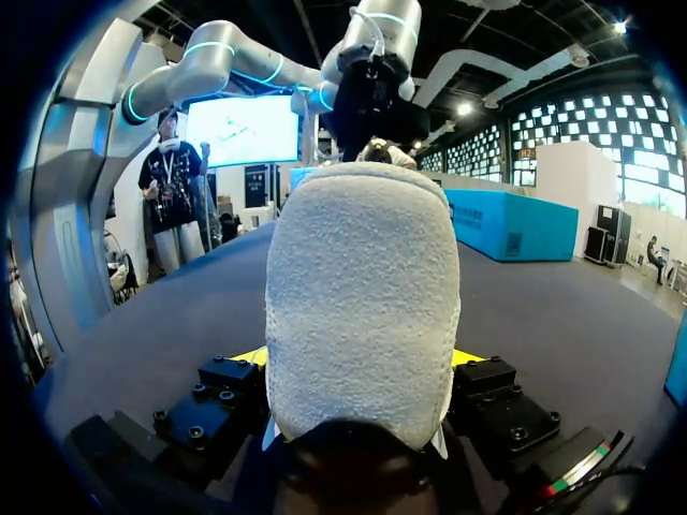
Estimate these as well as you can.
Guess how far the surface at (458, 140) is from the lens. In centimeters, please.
641.6 centimeters
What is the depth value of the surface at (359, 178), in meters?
0.065 meters
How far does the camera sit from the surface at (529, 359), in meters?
0.137 meters
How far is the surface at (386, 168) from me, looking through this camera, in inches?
2.7 inches
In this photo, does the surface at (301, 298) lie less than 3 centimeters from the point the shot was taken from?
no
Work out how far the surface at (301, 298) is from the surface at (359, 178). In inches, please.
1.6 inches
